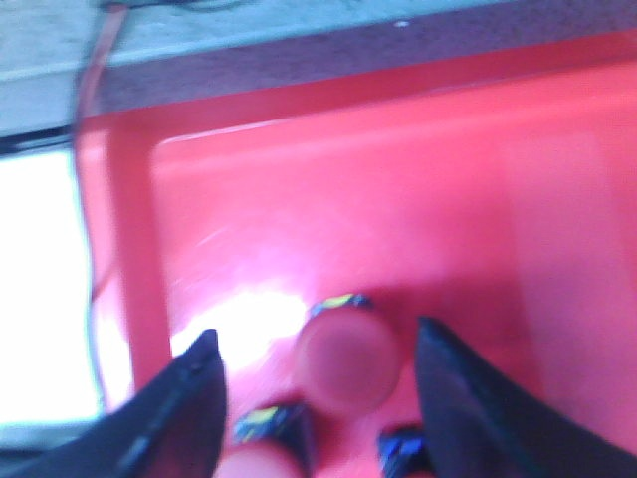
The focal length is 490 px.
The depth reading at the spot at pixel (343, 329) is 17.2 cm.
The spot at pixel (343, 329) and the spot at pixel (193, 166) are 13.6 cm apart.
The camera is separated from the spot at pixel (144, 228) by 25.1 cm.
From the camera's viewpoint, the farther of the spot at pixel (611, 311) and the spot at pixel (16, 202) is the spot at pixel (16, 202).
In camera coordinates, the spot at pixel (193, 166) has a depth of 26.2 cm.
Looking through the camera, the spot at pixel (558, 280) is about 23.8 cm away.
